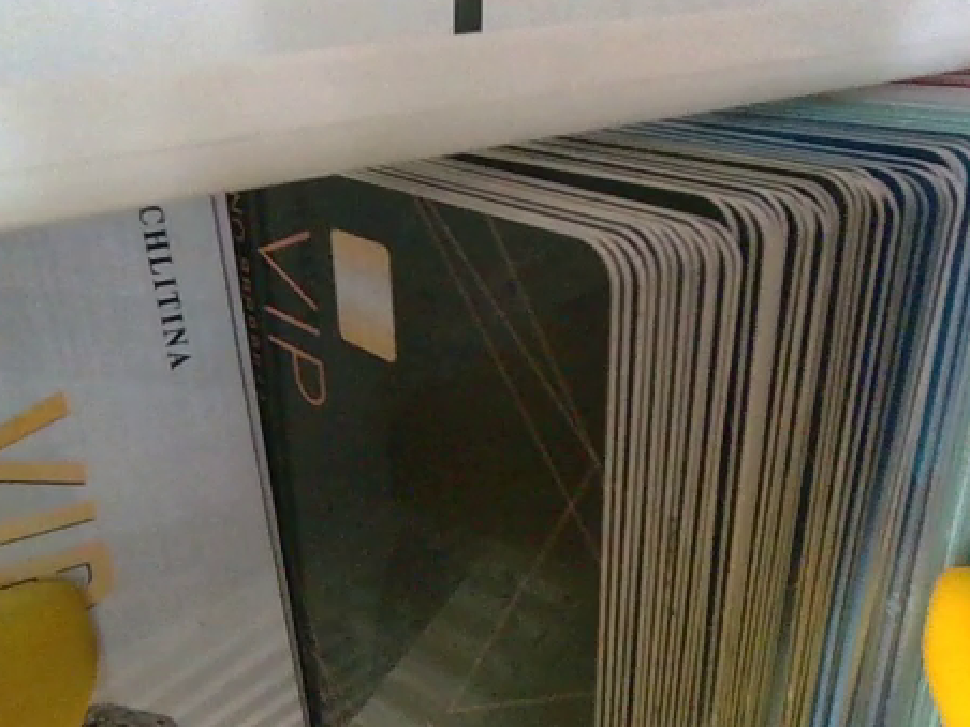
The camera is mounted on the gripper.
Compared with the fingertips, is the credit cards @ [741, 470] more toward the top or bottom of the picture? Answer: top
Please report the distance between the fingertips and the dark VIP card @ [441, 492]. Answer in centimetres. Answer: 2.6 centimetres
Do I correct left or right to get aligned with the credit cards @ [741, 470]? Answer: right
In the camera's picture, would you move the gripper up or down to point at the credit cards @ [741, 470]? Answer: up
